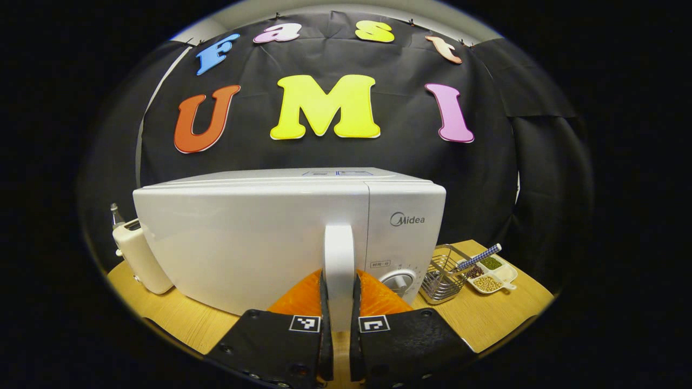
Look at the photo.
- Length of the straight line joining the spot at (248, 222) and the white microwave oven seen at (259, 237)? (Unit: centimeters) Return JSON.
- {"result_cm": 1.6}
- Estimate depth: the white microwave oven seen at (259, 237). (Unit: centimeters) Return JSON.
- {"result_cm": 12.3}
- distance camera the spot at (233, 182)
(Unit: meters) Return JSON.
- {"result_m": 0.132}
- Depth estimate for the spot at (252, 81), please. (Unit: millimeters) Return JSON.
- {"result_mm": 411}
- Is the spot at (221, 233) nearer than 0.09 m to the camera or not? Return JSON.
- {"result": false}
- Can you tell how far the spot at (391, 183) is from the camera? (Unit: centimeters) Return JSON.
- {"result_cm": 13.5}
